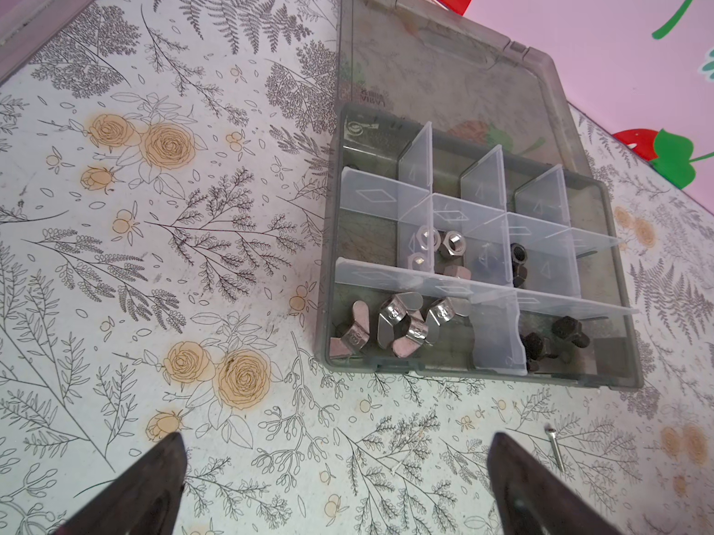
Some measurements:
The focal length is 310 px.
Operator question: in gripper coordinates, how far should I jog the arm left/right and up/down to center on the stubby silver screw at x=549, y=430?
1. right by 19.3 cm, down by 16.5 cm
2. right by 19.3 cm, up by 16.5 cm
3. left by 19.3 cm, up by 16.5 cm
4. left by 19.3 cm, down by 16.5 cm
1
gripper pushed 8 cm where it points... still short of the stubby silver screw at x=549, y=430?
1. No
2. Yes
2
